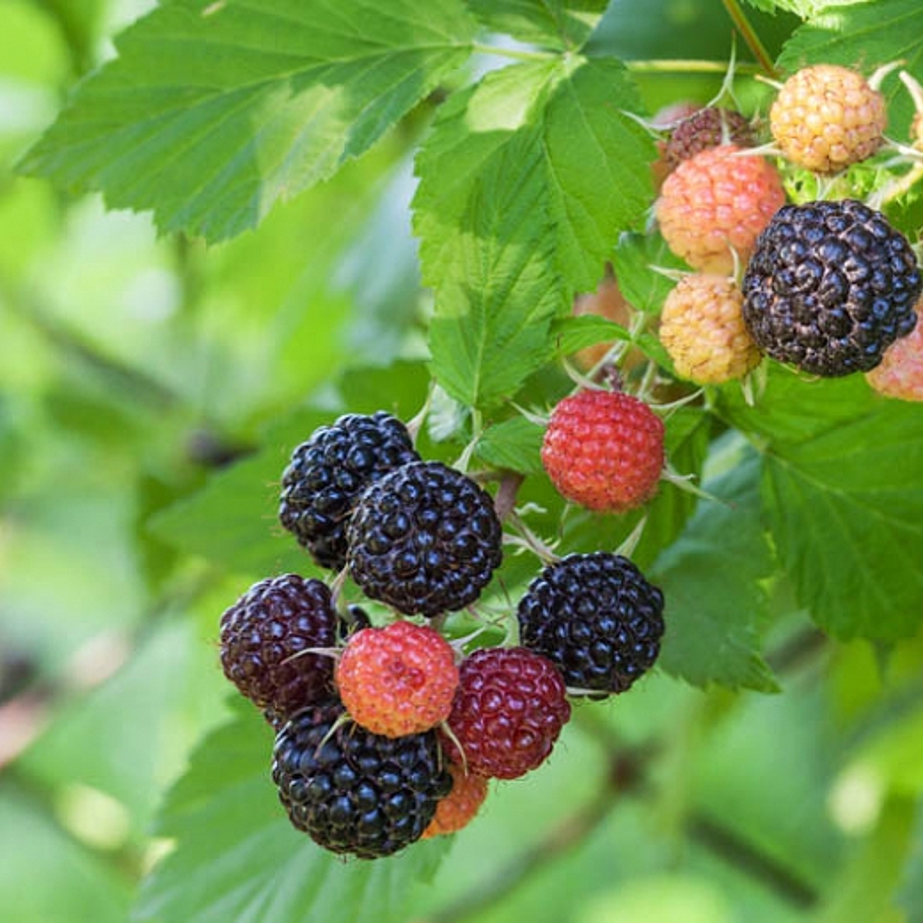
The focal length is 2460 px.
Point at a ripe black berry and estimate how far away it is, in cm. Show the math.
Pixel: (357, 783)
Edges: (272, 760), (437, 806)
Apparent span = √((437 − 272)² + (806 − 760)²) = 171 px
Real span ≈ 1.4 cm
Depth = focal length × real span / apparent span = 2460 × 1.4 / 171 = 20.1 cm
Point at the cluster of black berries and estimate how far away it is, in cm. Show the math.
Pixel: (362, 668)
Edges: (402, 423), (405, 845)
Apparent span = √((405 − 402)² + (845 − 423)²) = 422 px
Real span ≈ 3.6 cm
Depth = focal length × real span / apparent span = 2460 × 3.6 / 422 = 21.0 cm
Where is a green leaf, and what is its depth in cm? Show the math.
Pixel: (524, 213)
Edges: (457, 398), (577, 61)
Apparent span = √((577 − 457)² + (398 − 61)²) = 358 px
Real span ≈ 3.2 cm
Depth = focal length × real span / apparent span = 2460 × 3.2 / 358 = 22.0 cm
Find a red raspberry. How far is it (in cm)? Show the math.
Pixel: (506, 712)
Edges: (480, 774), (531, 652)
Apparent span = √((531 − 480)² + (774 − 652)²) = 132 px
Real span ≈ 1.1 cm
Depth = focal length × real span / apparent span = 2460 × 1.1 / 132 = 20.5 cm
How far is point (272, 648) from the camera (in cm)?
20.7
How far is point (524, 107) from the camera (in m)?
0.229
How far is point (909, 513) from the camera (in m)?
0.256
